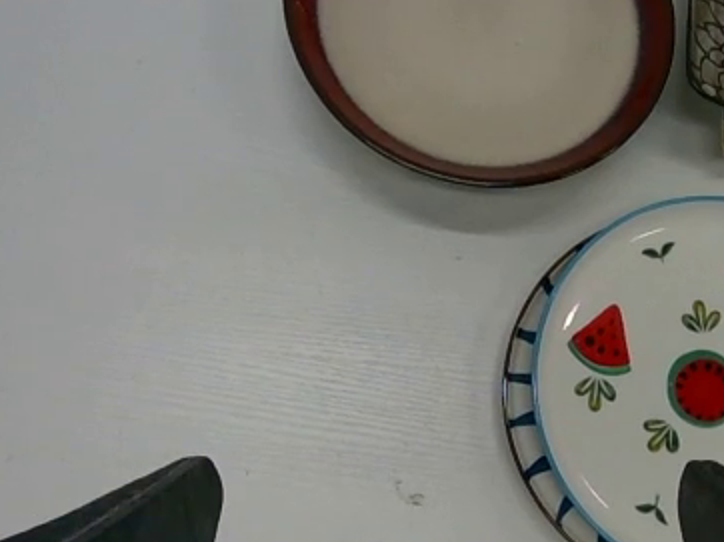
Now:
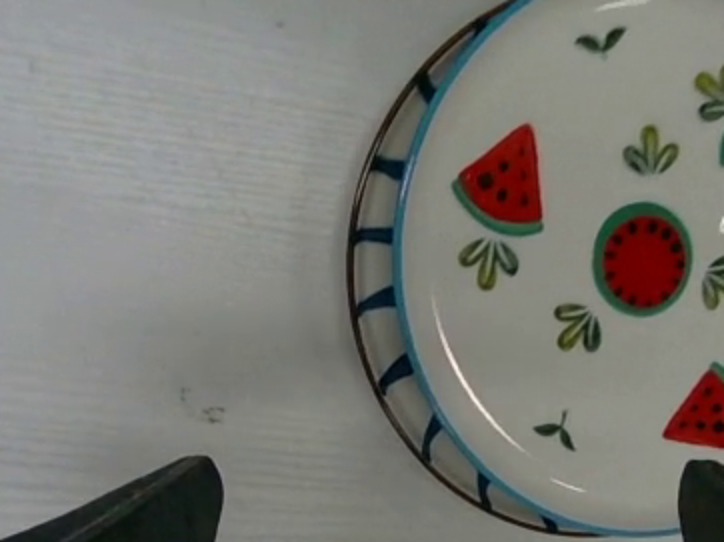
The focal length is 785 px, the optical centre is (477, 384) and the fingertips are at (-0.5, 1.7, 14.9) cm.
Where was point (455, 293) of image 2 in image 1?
[574, 413]
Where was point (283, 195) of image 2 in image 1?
[460, 357]
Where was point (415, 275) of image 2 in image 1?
[546, 402]
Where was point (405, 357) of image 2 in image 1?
[543, 457]
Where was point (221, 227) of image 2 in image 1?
[423, 377]
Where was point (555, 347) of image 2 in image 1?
[645, 449]
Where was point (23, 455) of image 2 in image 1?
[296, 526]
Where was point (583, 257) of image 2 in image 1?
[660, 387]
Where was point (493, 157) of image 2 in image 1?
[593, 325]
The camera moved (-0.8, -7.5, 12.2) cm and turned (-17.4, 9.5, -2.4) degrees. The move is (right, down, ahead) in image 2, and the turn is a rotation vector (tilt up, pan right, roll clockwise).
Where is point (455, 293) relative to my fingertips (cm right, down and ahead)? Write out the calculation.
Match in image 1: (574, 413)
Lens distortion: small
Corrected for the turn = (574, 413) rotated by (17.4, -9.5, 2.4) degrees = (447, 171)
Shift in y = 171 - 293 = -122 px
Pixels from centre = 171 - 384 = -213 px
Depth = (focal length * move down - pixels from centre * move ahead) / shift = (785 * (-7.5) - (-213) * 12.2) / (-122) = (-5887.5 - (-2598.6)) / (-122) = -3288.9 / (-122) = 27.0 cm
Right of the camera = (x - centre x) * depth / focal length = (455 - 477) * 27.0 / 785 = -0.8 cm
Down from the camera = (y - centre y) * depth / focal length = (293 - 384) * 27.0 / 785 = -3.1 cm
From the fingertips = (right, down, depth) - fingertips = (-0.8, -3.1, 27.0) - (-0.5, 1.7, 14.9) = (-0.3, -4.8, 12.1) cm
Would the fingertips close on that exact spot? no
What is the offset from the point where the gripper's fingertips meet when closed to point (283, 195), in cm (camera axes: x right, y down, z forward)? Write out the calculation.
Match in image 1: (460, 357)
Lens distortion: small
Corrected for the turn = (460, 357) rotated by (17.4, -9.5, 2.4) degrees = (329, 101)
Shift in y = 101 - 195 = -94 px
Pixels from centre = 101 - 384 = -283 px
Depth = (focal length * move down - pixels from centre * move ahead) / shift = (785 * (-7.5) - (-283) * 12.2) / (-94) = (-5887.5 - (-3452.6)) / (-94) = -2434.9 / (-94) = 25.9 cm
Right of the camera = (x - centre x) * depth / focal length = (283 - 477) * 25.9 / 785 = -6.4 cm
Down from the camera = (y - centre y) * depth / focal length = (195 - 384) * 25.9 / 785 = -6.2 cm
From the fingertips = (right, down, depth) - fingertips = (-6.4, -6.2, 25.9) - (-0.5, 1.7, 14.9) = (-5.9, -7.9, 11.0) cm
Would the fingertips close on that exact spot? no
